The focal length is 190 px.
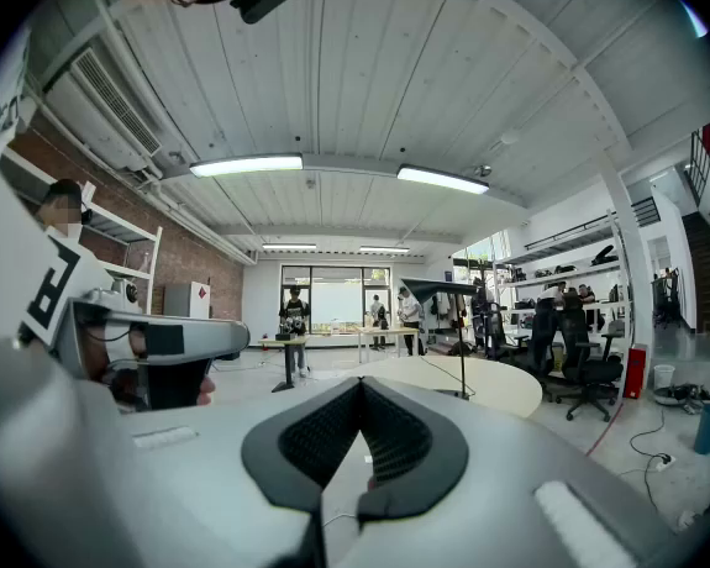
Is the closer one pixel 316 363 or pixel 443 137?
pixel 443 137

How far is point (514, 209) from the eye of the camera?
2.10 metres

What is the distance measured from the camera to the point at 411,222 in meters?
2.97

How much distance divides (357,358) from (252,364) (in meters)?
1.85

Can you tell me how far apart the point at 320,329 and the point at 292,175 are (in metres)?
3.13

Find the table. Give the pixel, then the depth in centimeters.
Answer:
(489,382), 58.1 centimeters

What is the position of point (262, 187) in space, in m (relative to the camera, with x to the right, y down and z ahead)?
(-1.145, -1.196, 2.028)

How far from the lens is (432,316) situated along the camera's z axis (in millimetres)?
4495

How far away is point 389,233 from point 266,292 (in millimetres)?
2977

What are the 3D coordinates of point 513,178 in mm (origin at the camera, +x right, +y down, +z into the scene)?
(1839, -1260, 1601)

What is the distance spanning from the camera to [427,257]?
429.9 cm

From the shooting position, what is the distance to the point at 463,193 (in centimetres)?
204.8

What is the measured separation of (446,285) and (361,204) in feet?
7.32

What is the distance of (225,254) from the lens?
3442 millimetres

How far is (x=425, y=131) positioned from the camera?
49.99 inches

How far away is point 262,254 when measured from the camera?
4110 mm

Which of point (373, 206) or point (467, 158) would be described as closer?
point (467, 158)

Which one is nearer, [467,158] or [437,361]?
[437,361]
